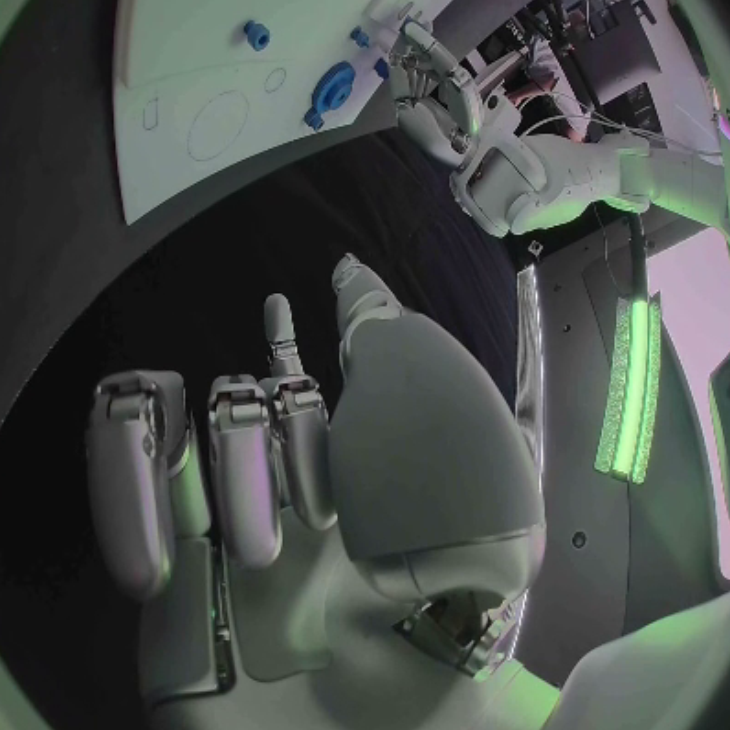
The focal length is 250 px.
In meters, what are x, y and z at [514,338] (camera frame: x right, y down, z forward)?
(1.317, -0.175, 1.962)

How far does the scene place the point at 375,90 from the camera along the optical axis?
0.319 metres

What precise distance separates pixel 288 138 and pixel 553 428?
6.040 ft

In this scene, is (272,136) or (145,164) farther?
(272,136)

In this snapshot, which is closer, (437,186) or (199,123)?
(199,123)

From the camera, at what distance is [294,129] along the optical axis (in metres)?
0.247

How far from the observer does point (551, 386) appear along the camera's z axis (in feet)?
5.053

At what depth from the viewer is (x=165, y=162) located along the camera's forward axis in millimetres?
126

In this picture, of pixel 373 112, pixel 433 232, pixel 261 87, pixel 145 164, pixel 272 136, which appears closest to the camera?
pixel 145 164

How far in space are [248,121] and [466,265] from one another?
1.595 meters

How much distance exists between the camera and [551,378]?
5.160ft

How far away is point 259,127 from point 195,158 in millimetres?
77

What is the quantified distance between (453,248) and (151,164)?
1.566 m

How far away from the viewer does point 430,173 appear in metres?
1.458

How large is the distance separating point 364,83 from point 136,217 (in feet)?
1.066

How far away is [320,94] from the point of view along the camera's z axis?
206mm

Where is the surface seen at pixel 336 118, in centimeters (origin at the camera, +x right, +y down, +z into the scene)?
(-3.9, -30.5, 30.6)

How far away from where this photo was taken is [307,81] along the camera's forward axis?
185mm

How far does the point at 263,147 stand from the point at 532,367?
2.124m

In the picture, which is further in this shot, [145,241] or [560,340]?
[560,340]

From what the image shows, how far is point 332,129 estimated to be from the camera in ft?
1.112

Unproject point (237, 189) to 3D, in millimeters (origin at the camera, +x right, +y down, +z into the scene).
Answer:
(-168, -187, 269)

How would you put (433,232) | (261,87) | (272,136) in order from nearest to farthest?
(261,87) < (272,136) < (433,232)
